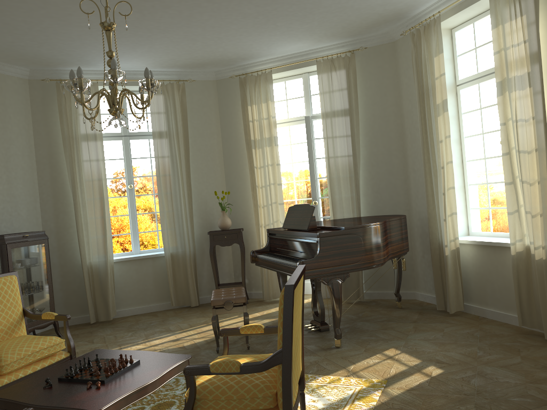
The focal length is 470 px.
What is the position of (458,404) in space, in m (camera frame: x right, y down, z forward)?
(1.27, 1.37, 3.25)

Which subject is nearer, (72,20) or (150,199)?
(72,20)

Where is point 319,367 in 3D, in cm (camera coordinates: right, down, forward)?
(41, 144, 420)

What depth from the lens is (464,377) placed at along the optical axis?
3.70m

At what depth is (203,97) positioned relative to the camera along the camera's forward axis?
7.46 meters

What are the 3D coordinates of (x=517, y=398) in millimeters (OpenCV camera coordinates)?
(1682, 1333, 3261)

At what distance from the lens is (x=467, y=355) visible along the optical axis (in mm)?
4162

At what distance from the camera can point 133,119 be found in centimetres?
738

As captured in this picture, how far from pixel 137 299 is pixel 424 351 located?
4336 millimetres

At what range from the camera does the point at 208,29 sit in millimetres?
5632

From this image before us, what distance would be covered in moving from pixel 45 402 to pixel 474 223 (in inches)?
193

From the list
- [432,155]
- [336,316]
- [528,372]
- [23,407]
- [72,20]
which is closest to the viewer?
[23,407]

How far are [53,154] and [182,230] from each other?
83.1 inches

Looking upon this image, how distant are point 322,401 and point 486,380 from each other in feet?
4.18

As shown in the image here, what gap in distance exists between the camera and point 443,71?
5322mm

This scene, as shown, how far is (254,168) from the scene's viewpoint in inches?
283

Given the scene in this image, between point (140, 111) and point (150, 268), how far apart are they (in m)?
2.45

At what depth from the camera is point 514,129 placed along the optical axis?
4.51m

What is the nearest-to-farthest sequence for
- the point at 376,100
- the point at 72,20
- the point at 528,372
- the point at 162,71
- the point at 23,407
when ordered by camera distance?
the point at 23,407, the point at 528,372, the point at 72,20, the point at 376,100, the point at 162,71

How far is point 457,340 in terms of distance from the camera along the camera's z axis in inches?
180

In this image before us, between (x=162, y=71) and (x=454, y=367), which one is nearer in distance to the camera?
(x=454, y=367)

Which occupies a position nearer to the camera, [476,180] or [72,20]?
[72,20]

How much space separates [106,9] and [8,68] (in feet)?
11.9
